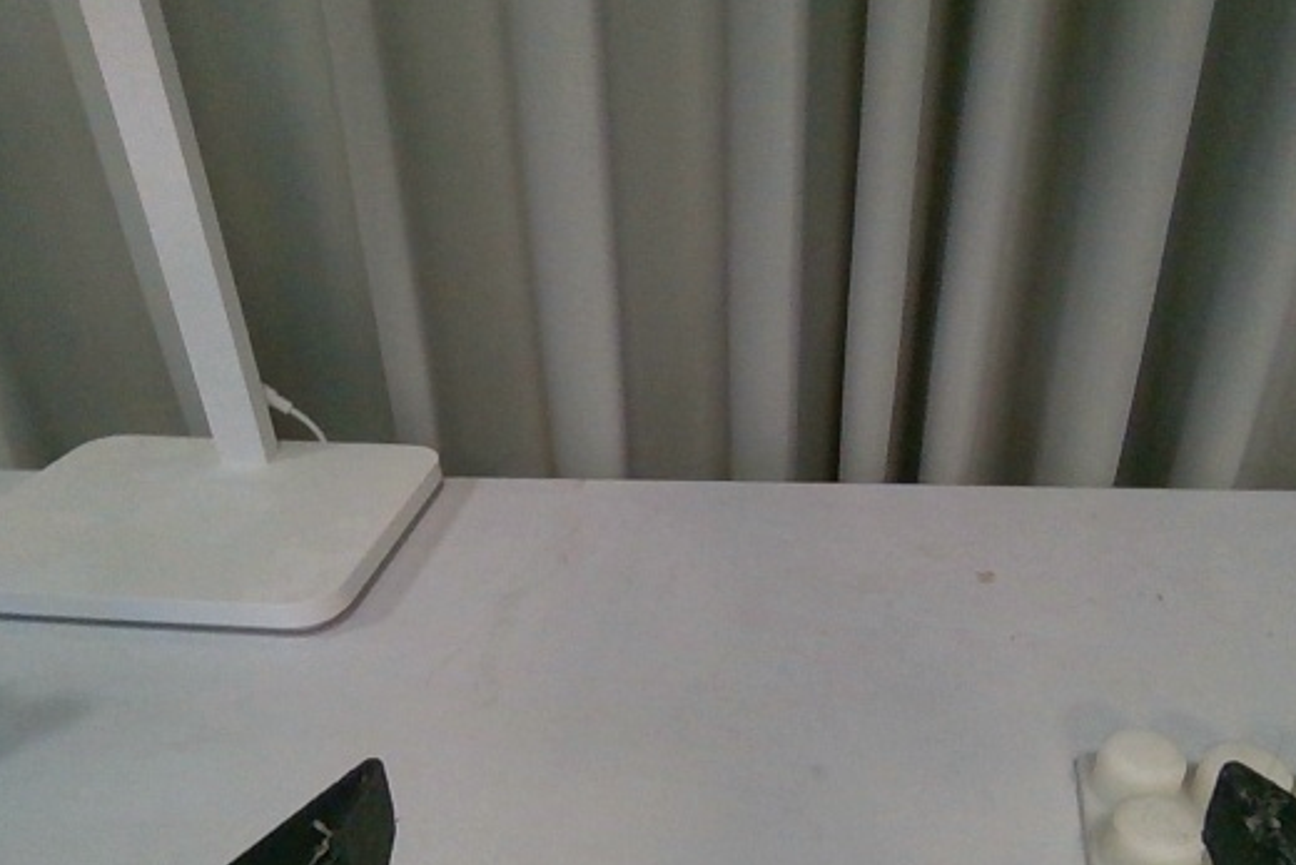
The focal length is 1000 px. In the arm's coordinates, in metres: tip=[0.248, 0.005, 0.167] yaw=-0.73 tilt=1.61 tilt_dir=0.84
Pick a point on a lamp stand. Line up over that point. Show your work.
Lamp stand: at (178, 529)
Where the gripper would land: below the picture
Offset right in the picture ≈ -0.257 m
Offset up in the picture ≈ 0.341 m
Picture right, in the arm's axes = (cos(yaw), sin(yaw)) = (cos(-0.73), sin(-0.73)) = (0.745, -0.667)
Picture up, in the arm's axes = (-sin(yaw), cos(yaw)) = (0.667, 0.745)
Move = offset right × picture right + offset up × picture up = -0.257 × (0.745, -0.667) + 0.341 × (0.667, 0.745) = (0.036, 0.425) m
Target = tip + move = (0.248, 0.005) + (0.036, 0.425) = (0.284, 0.430) m
Distance to move = √(0.036² + 0.425²) = 0.427 m
Already lined up (within 0.02 m)? 0.427 ≥ 0.02, so no
